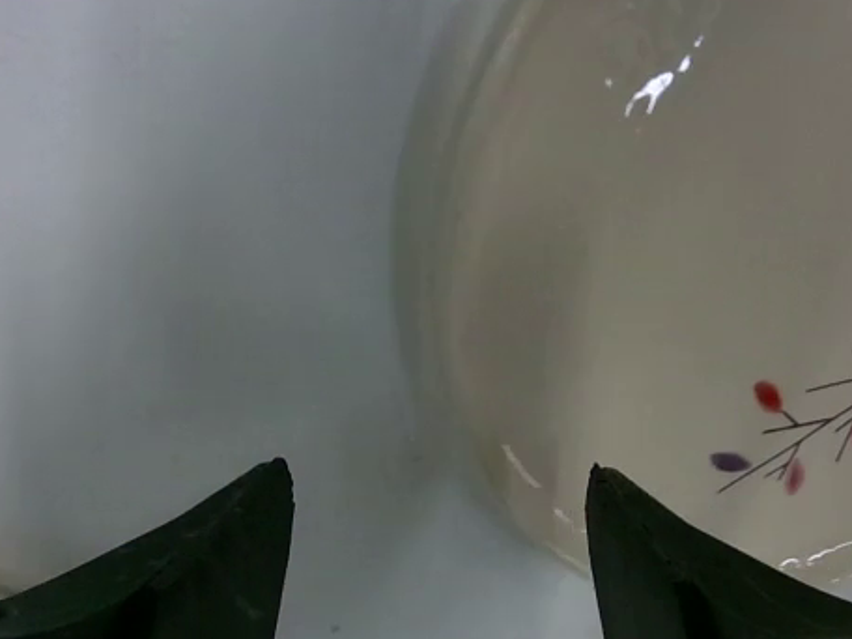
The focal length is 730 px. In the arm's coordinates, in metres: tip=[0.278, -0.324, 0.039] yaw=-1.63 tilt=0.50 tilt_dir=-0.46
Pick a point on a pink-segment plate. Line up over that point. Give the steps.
Pink-segment plate: at (744, 260)
Spot straight below the gripper: (422, 421)
Error right in the image ≈ 0.080 m
Error up in the image ≈ 0.035 m
Image right, in the arm's axes = (cos(yaw), sin(yaw)) = (cos(-1.63), sin(-1.63)) = (-0.059, -0.998)
Image up, in the arm's axes = (-sin(yaw), cos(yaw)) = (0.998, -0.059)
Move = error right × image right + error up × image up = 0.080 × (-0.059, -0.998) + 0.035 × (0.998, -0.059) = (0.030, -0.082) m
Target = tip + move = (0.278, -0.324) + (0.030, -0.082) = (0.308, -0.406) m
Distance to move = √(0.030² + (-0.082)²) = 0.087 m
Lined up to begin with (within 0.02 m)? 0.087 ≥ 0.02, so no
